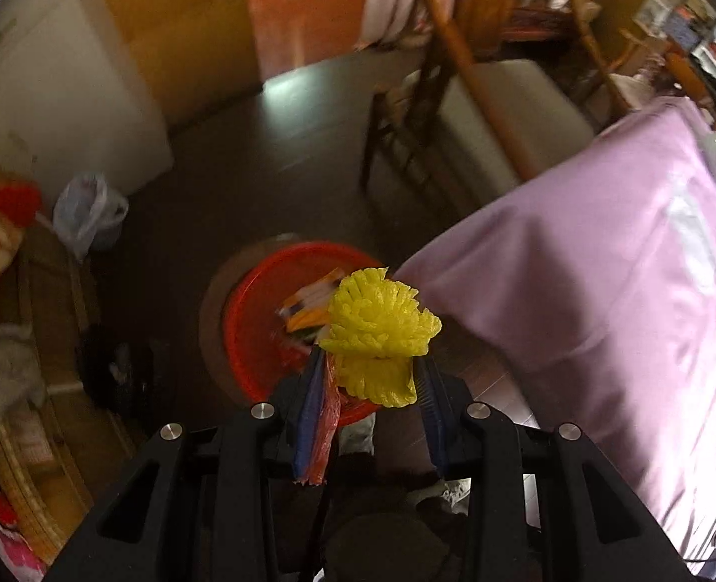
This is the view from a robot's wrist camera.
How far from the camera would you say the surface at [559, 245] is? 16.1 cm.
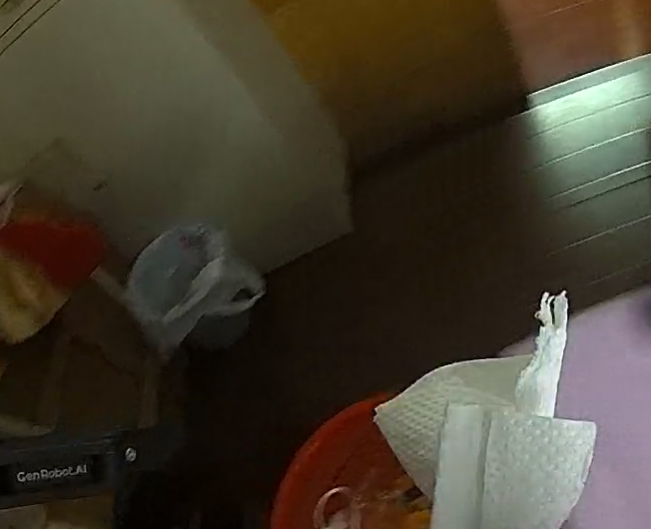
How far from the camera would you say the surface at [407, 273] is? 133.6 cm.
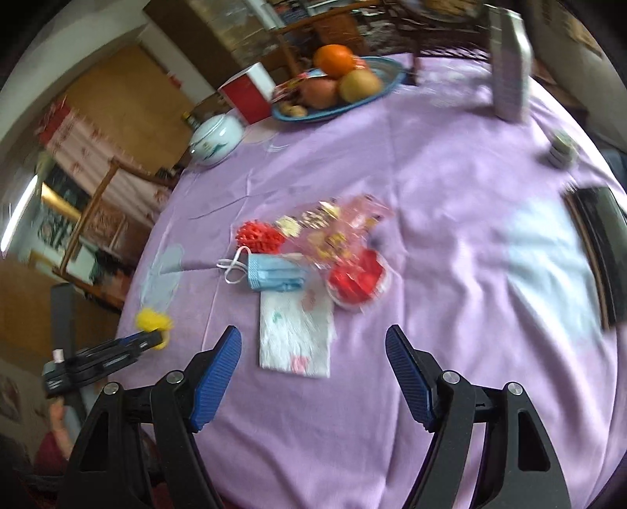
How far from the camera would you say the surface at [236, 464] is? 18.2 cm.
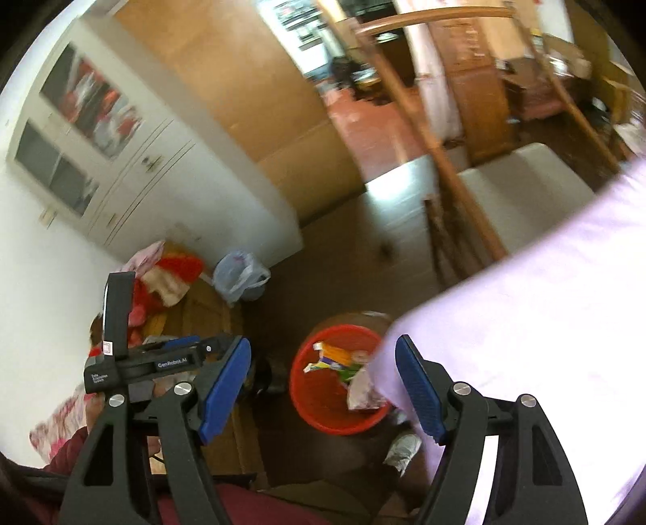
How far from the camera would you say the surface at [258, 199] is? 111.9 cm.
